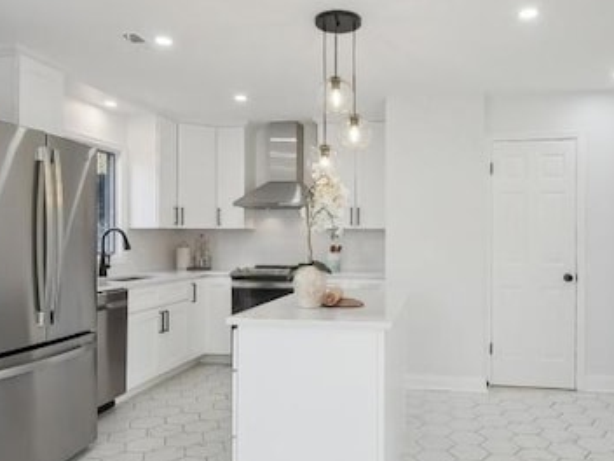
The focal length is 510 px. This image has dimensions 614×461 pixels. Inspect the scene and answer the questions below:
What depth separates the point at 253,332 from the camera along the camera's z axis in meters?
2.18

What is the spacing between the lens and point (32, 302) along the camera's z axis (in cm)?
272

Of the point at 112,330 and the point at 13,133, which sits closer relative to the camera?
the point at 13,133

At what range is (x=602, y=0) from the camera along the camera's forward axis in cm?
242

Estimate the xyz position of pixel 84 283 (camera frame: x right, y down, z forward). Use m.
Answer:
(-1.26, 0.31, 3.09)

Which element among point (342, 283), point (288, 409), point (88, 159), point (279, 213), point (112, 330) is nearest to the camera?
point (288, 409)

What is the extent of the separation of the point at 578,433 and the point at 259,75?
332 centimetres

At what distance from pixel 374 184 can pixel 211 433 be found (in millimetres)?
2667

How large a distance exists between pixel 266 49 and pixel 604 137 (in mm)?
2776

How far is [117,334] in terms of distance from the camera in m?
3.96

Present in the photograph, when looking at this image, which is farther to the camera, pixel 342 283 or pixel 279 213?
pixel 279 213

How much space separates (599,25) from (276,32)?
6.01 ft

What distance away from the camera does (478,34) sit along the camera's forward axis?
9.45ft

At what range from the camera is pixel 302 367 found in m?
2.11

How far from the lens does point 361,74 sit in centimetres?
371

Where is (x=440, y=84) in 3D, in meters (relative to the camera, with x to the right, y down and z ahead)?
(1.05, -1.13, 3.88)

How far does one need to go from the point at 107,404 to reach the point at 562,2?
3966 mm

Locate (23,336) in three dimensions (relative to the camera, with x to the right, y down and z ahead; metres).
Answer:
(-1.38, 0.53, 2.68)

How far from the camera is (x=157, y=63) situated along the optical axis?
363 cm

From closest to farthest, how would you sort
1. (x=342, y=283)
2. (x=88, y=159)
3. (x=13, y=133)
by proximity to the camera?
(x=13, y=133) → (x=88, y=159) → (x=342, y=283)

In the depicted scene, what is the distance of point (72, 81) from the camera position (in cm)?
401

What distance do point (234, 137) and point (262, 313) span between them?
11.3 feet

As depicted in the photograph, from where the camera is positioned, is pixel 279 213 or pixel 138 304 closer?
pixel 138 304
